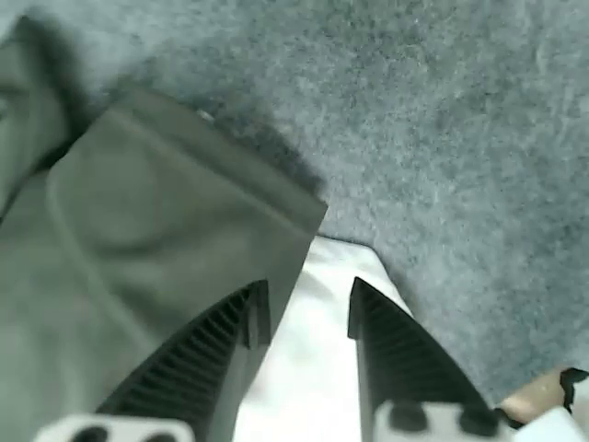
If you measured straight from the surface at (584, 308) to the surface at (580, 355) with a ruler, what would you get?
3.0 centimeters
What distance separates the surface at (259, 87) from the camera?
19.0 centimeters
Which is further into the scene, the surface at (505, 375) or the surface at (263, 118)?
The surface at (505, 375)
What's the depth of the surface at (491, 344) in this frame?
22.7 centimeters
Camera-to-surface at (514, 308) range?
21.9 centimeters
